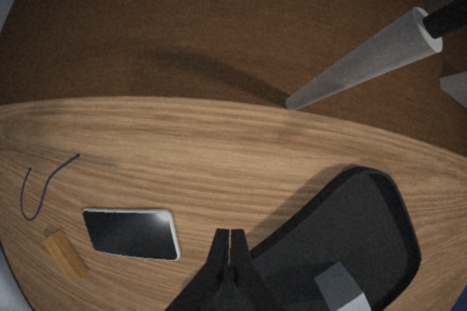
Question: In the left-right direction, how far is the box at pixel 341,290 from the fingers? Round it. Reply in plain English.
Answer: Roughly 5in right for the box at pixel 341,290.

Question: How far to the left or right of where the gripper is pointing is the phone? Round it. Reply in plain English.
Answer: Best guess: 5in left.

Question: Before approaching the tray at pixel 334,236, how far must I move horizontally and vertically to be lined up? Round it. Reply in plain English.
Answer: 5in right and 3in down should do it.

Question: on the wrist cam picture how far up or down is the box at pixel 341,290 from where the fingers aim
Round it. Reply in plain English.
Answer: A correction of 5in down.

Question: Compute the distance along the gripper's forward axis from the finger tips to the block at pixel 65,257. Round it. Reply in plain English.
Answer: Close to 3in.

